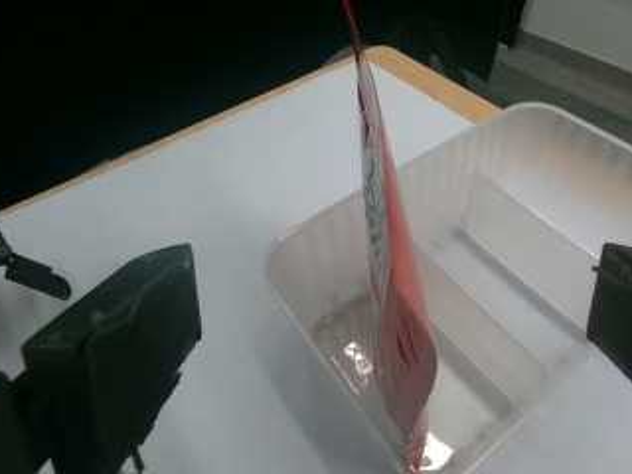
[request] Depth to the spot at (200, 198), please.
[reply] 402 mm.
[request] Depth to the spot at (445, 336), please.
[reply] 284 mm.
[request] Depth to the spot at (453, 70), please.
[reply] 1334 mm.
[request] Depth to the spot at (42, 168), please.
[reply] 750 mm.
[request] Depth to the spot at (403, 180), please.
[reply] 269 mm.
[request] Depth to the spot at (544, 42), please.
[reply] 1582 mm.
